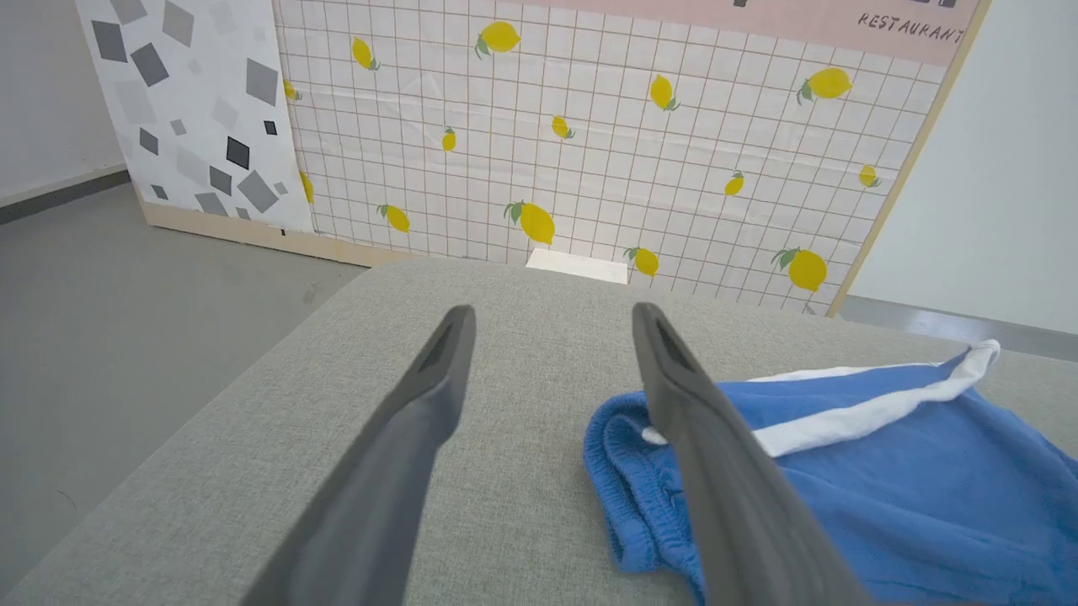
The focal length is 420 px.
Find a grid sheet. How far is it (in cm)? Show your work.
Location: (627, 169)
Edges: (295, 99), (889, 190)
Span in pixels = sqrt((889 - 295)^2 + (190 - 99)^2) = 601 px
Physical span ≈ 120.7 cm
Depth = focal length * physical span / span in pixels = 420 * 120.7 / 601 = 84.3 cm
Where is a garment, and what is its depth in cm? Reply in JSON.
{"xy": [933, 482], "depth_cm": 22.2}
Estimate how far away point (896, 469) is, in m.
0.23
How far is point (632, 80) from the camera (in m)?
0.75
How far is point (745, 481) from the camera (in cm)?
6.4
